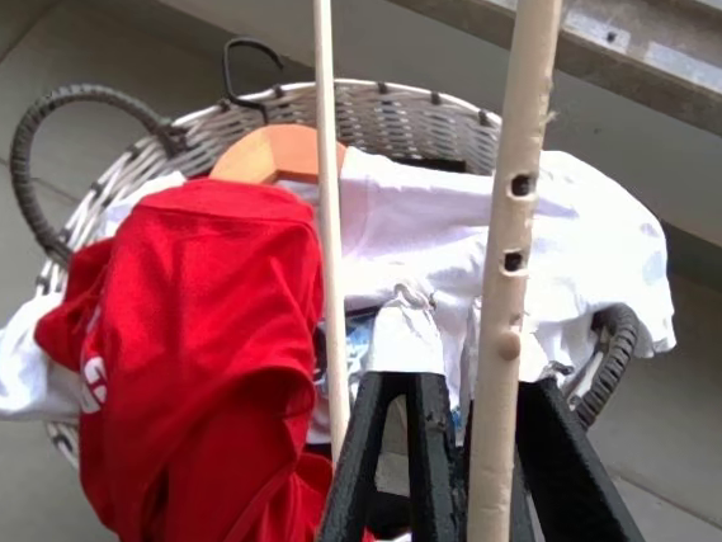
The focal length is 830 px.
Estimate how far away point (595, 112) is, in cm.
73.6
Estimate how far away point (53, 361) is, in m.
0.507
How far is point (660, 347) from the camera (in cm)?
49.6
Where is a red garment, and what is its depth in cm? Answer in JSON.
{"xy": [182, 323], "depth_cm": 43.6}
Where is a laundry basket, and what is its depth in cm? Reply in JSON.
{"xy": [407, 123], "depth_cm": 60.7}
